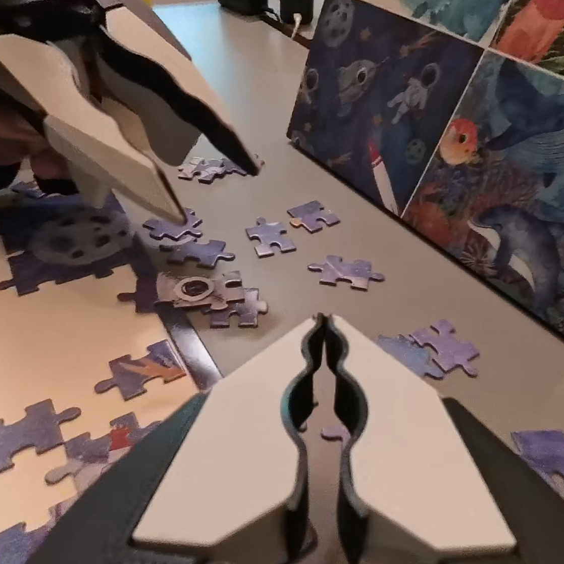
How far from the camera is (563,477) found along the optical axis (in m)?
0.163

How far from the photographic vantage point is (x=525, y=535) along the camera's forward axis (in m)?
0.055

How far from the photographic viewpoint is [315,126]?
1.220 ft

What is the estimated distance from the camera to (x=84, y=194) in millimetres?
241

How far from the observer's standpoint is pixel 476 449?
7.2 cm

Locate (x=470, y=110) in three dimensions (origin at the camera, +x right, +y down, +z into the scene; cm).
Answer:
(12.1, -10.4, 26.8)

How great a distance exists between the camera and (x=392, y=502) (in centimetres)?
6.3

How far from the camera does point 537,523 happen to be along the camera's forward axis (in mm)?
56

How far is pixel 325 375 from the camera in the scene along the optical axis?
0.689ft

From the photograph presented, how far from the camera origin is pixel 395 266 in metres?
0.275
